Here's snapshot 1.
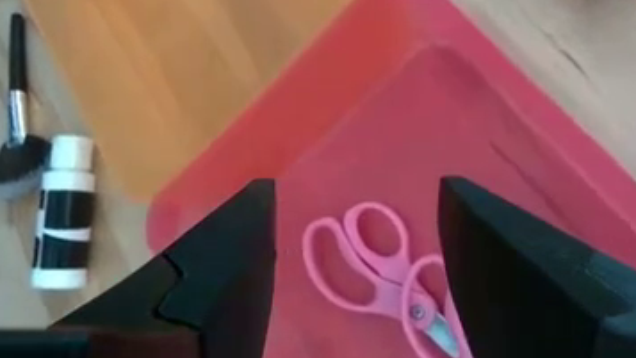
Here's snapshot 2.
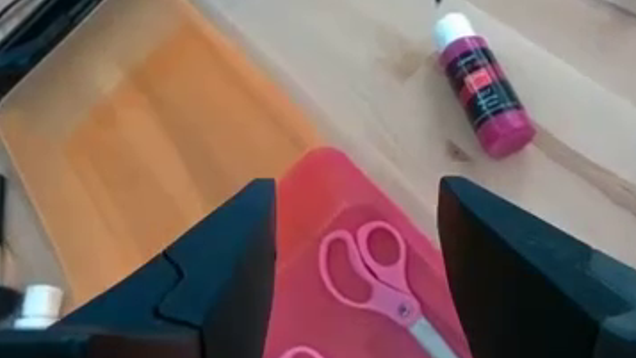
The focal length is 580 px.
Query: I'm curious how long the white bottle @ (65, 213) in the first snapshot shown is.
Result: ~102mm
